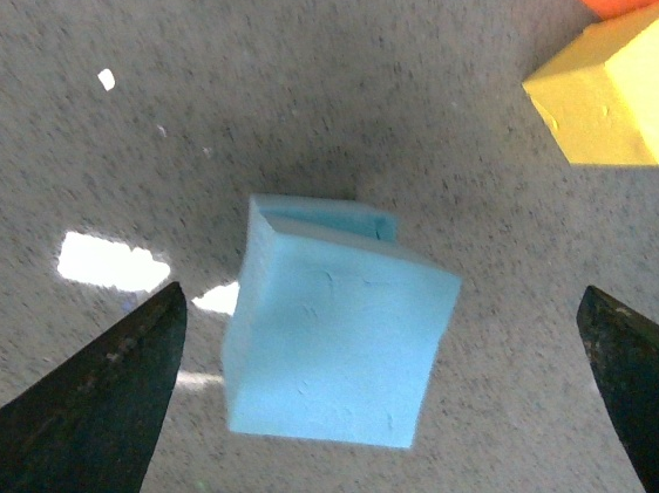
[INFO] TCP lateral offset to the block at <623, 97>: 12.3 centimeters to the right
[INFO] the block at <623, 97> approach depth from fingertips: 13.5 centimeters
